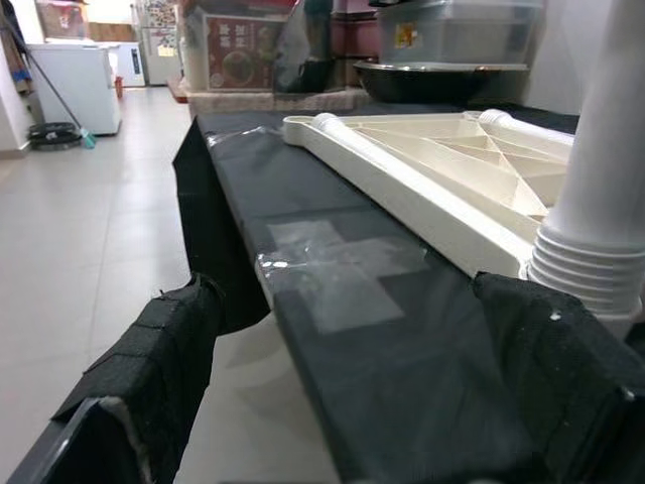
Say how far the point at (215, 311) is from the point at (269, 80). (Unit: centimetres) 112.8 cm
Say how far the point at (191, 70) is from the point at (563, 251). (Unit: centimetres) 110.3 cm
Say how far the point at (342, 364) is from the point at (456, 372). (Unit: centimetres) 5.6 cm
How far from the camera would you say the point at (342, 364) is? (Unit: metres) 0.206 m
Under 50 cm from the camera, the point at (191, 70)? no
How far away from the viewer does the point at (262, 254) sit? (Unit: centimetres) 31.0 cm
